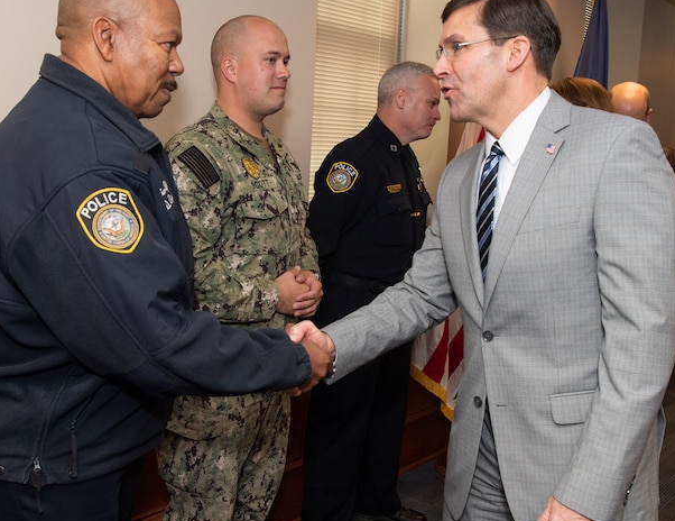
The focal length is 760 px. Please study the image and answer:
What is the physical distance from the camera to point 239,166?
6.98ft

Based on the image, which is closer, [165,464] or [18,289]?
[18,289]

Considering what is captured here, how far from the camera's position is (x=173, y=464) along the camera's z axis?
6.96ft

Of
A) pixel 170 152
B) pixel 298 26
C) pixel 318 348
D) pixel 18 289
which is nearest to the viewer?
pixel 18 289

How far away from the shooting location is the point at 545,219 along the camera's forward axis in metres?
1.32

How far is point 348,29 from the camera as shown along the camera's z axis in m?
3.55

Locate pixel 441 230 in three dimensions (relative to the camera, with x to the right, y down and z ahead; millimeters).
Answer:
(220, -63, 1618)

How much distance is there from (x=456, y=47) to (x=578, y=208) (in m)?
0.43

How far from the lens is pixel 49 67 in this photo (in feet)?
4.34

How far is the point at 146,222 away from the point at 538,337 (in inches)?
28.1

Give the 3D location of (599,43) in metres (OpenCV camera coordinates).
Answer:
(1.61, -1.33, 4.71)

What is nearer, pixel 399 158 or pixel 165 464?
pixel 165 464

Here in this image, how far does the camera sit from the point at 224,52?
228 cm

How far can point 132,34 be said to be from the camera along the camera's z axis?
54.6 inches

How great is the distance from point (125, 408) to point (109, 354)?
193mm

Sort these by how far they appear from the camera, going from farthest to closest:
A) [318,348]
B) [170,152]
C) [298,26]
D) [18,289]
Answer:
[298,26] > [170,152] > [318,348] > [18,289]

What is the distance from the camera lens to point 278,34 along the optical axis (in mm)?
2325

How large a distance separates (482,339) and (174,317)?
588 mm

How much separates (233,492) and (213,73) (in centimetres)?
131

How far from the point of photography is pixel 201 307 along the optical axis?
2.06 meters

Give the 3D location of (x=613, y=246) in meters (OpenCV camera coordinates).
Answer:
(0.45, -0.02, 1.24)

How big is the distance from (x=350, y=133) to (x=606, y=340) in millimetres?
2571
